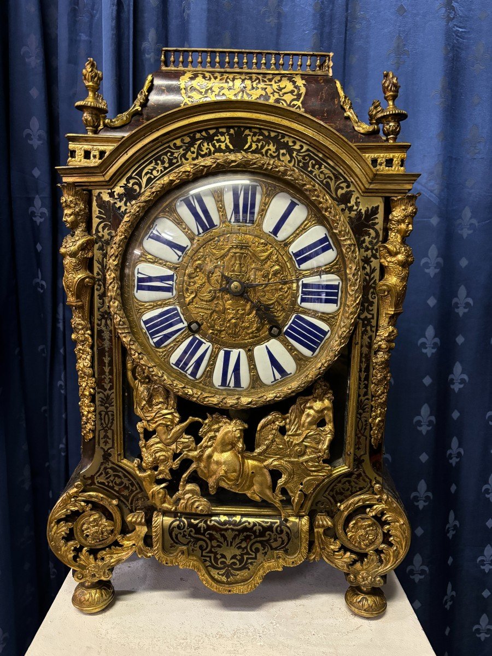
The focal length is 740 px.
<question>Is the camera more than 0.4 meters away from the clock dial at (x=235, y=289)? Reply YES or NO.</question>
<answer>YES</answer>
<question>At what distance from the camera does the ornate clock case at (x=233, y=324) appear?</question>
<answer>0.863 meters</answer>
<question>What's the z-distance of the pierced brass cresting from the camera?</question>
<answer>0.889 meters</answer>
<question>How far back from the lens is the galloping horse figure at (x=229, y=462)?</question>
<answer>0.886 meters</answer>
